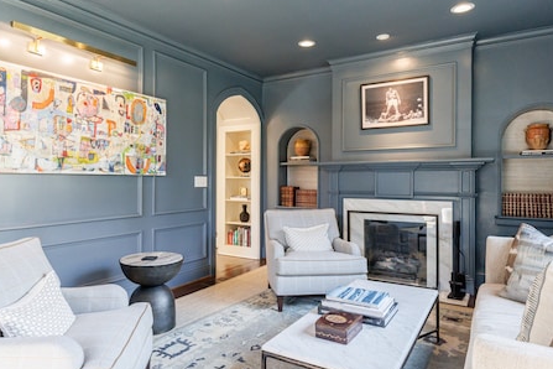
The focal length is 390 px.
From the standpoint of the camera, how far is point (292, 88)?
18.1 feet

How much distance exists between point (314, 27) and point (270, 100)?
6.42ft

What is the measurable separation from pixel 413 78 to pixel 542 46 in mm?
1193

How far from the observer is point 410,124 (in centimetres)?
452

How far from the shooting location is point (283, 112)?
5583 millimetres

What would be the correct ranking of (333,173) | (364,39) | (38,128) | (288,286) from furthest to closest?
(333,173)
(364,39)
(288,286)
(38,128)

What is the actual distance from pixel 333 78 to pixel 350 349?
3732 mm

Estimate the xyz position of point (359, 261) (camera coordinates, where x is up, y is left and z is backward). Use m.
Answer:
(-0.69, -0.73, -3.59)

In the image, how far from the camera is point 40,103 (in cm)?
276

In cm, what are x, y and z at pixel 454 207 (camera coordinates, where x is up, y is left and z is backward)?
(-23, -186, -430)

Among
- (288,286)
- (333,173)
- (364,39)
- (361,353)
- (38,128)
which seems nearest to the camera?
(361,353)

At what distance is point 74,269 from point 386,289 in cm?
245

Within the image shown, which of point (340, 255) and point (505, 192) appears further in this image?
point (505, 192)

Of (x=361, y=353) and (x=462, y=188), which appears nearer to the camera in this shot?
(x=361, y=353)

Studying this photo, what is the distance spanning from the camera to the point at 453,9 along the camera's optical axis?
345 cm

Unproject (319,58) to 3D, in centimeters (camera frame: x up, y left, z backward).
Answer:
(158, -53, -484)

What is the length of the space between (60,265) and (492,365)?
9.74 feet

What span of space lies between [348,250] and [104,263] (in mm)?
2260

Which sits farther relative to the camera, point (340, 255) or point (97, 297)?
point (340, 255)

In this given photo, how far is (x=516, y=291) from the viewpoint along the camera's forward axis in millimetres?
2485

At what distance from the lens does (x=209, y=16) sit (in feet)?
11.2

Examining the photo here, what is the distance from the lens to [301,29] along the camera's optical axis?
3.81 metres

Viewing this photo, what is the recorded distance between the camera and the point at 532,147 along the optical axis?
162 inches
